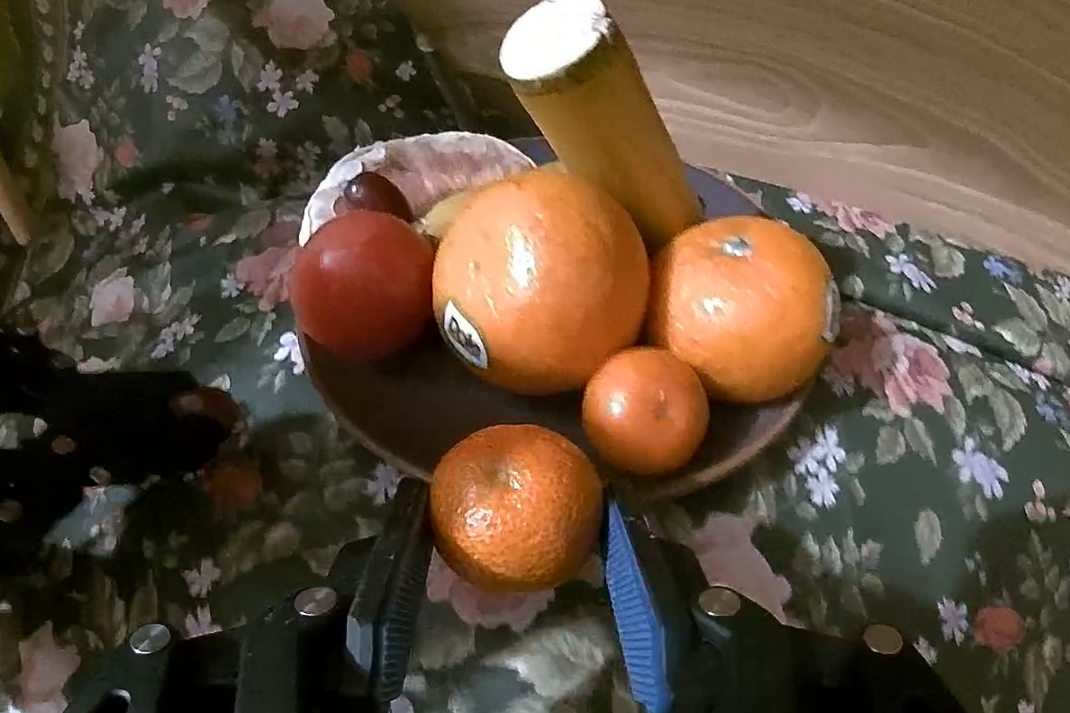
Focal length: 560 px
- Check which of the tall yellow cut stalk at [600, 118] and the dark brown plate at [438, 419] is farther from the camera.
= dark brown plate
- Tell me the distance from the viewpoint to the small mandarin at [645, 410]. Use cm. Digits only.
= 13.5
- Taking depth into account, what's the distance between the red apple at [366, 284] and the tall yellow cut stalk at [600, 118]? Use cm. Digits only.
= 8.1
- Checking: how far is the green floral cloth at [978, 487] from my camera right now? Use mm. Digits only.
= 143
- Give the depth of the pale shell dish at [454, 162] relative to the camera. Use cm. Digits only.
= 22.5
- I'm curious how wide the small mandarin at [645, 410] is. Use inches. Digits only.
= 1.3
